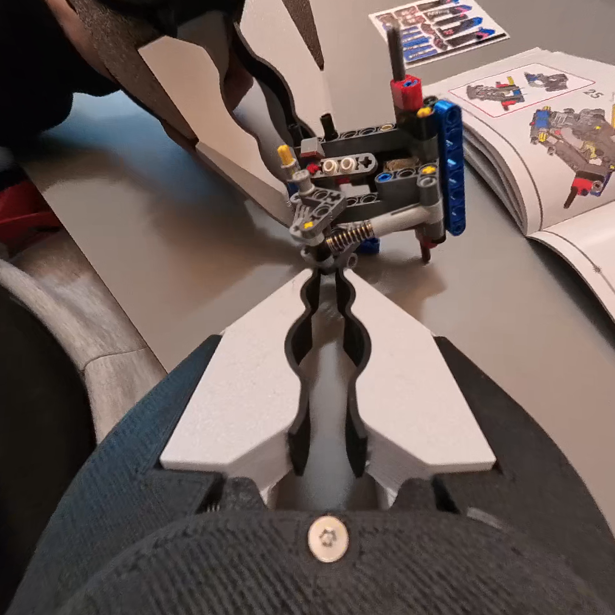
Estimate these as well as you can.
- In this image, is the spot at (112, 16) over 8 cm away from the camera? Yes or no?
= Yes
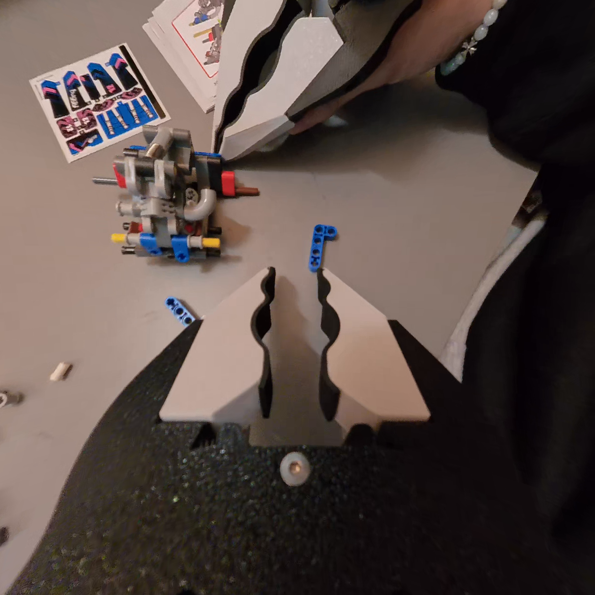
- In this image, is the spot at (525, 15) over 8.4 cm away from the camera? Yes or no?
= Yes
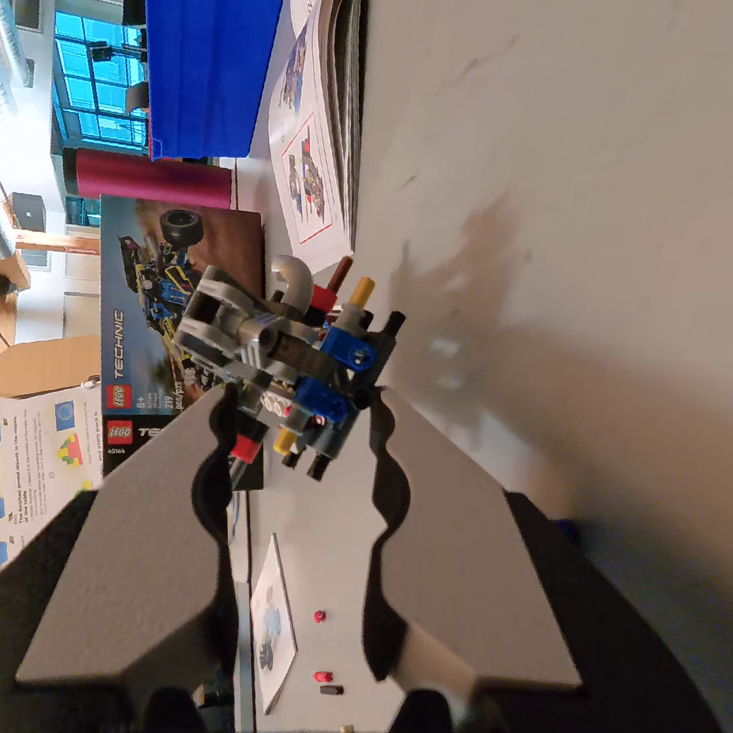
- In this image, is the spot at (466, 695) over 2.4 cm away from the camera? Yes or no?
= Yes
